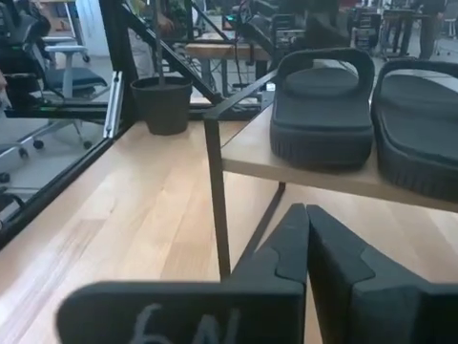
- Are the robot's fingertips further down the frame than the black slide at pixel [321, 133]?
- yes
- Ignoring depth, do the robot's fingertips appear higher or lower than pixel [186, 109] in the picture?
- lower
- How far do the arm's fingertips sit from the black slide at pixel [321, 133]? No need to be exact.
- 4 in
